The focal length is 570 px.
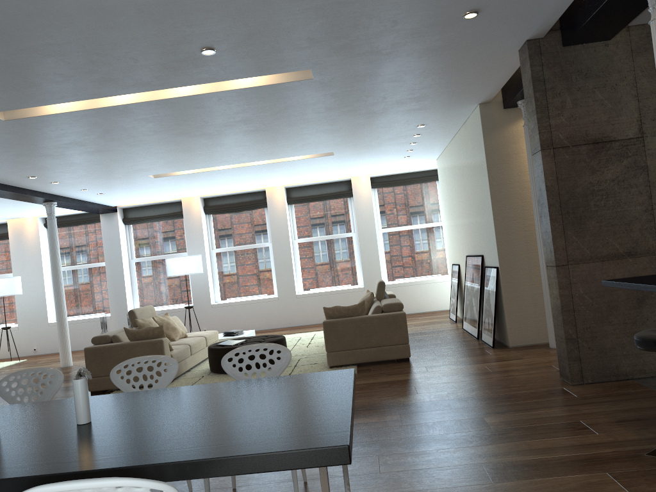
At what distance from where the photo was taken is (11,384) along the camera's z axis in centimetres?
354

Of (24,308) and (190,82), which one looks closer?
(190,82)

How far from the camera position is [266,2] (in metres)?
3.67

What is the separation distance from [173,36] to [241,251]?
28.5 feet

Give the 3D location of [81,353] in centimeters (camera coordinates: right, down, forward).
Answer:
(-511, 223, 1178)

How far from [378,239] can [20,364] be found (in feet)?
25.0

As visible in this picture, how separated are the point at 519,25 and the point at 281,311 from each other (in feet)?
28.0

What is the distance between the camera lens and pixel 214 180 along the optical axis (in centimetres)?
1030

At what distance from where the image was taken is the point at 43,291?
1240cm

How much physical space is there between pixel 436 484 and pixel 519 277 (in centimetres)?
425

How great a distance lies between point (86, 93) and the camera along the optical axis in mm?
4982

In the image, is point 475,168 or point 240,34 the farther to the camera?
point 475,168

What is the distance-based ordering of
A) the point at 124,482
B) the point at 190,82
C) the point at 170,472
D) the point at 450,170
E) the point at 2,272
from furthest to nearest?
the point at 2,272 > the point at 450,170 > the point at 190,82 > the point at 170,472 > the point at 124,482

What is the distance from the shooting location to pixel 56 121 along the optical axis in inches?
223

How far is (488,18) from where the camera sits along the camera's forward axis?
436cm

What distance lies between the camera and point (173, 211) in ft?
41.2

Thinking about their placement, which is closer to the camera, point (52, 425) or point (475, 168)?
point (52, 425)

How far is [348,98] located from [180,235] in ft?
24.7

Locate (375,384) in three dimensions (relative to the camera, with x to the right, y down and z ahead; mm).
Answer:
(478, 1402, 5770)

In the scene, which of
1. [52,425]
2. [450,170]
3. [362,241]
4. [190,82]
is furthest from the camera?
[362,241]

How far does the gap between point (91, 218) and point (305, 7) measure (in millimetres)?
10237

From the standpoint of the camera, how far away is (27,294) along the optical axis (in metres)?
12.4

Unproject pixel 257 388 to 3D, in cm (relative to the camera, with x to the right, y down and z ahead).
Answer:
(-33, 67, 268)
